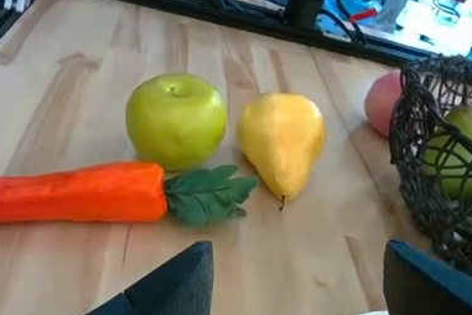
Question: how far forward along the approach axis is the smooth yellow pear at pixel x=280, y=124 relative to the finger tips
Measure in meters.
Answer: 0.234 m.

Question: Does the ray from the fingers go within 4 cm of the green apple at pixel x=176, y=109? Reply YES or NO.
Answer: NO.

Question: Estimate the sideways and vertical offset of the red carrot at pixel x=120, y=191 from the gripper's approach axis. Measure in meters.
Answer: 0.106 m left, 0.029 m down.

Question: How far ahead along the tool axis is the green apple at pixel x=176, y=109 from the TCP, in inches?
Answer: 7.9 in.

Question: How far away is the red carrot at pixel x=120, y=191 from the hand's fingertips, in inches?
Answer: 7.1 in.

